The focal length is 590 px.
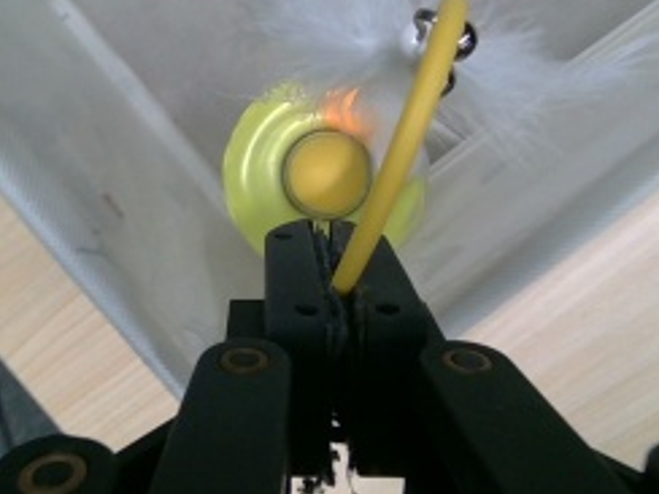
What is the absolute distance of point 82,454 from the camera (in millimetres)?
58

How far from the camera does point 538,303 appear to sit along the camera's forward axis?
349mm

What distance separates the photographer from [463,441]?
62 mm

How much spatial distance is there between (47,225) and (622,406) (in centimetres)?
33.9

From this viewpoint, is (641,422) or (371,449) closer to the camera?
(371,449)

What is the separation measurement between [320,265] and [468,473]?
0.198 ft

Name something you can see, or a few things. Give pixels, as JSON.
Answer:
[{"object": "thin yellow wand", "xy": [401, 144]}]

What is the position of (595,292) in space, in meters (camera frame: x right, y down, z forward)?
(0.149, 0.026, 0.348)

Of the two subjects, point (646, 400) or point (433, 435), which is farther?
point (646, 400)

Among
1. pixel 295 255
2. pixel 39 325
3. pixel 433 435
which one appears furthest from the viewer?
pixel 39 325

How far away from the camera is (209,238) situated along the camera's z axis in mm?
274

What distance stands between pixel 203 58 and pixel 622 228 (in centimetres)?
25.0

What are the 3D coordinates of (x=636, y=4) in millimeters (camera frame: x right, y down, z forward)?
(154, -124, 312)

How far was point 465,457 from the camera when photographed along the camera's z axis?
6.2 cm

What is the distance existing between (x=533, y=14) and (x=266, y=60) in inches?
5.58

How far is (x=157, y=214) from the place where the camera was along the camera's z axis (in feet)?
0.764

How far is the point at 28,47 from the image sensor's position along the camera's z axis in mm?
227

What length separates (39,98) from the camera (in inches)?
7.90
